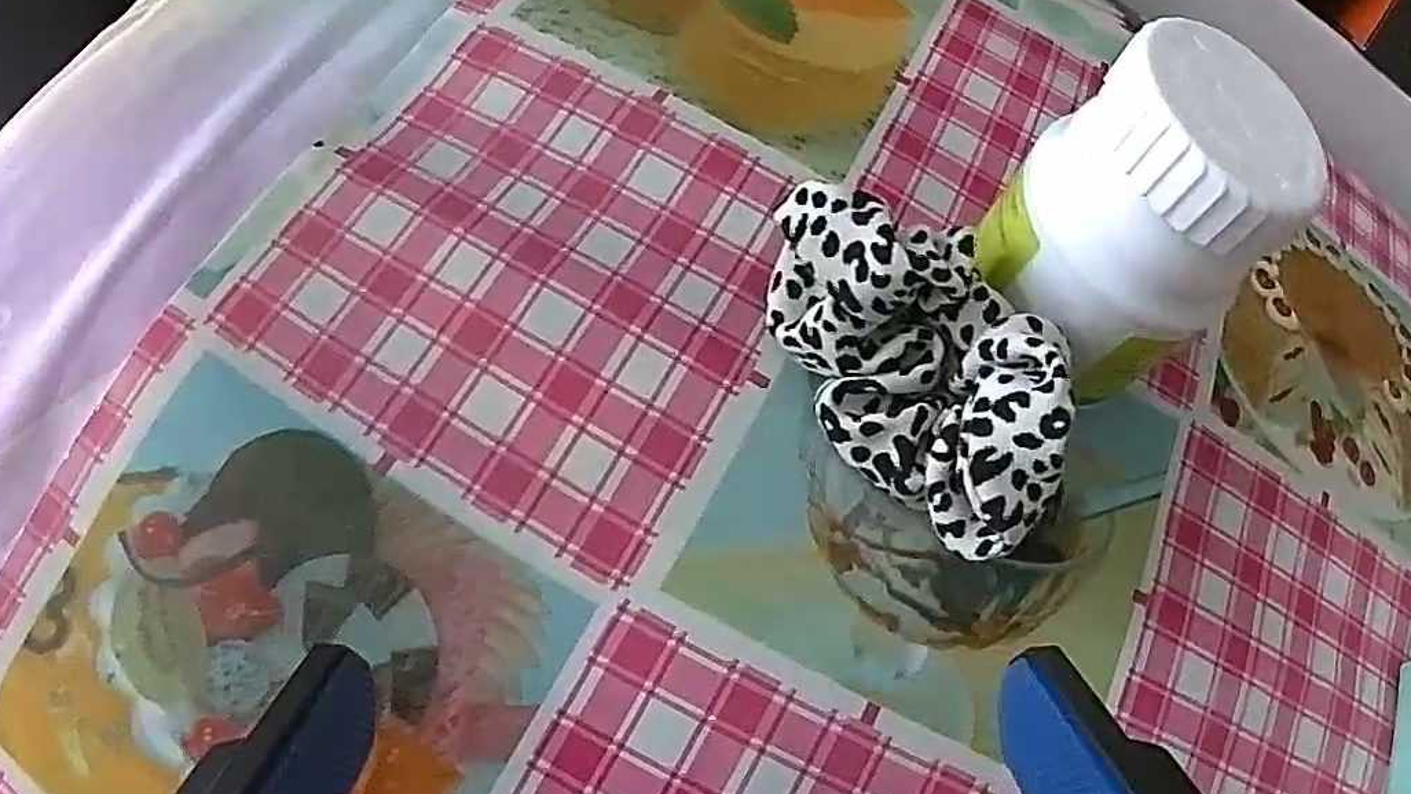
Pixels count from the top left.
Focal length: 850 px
How wide is the black-and-white spotted scrunchie near 941,432 from the gripper's point of view? Measure in m. Return JSON. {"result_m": 0.05}
Okay, and how long is the black-and-white spotted scrunchie near 941,432? Measure in m. Return JSON. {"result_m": 0.09}
nearer the camera? the bottle near 1132,222 or the black-and-white spotted scrunchie near 941,432
Return JSON. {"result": "bottle"}
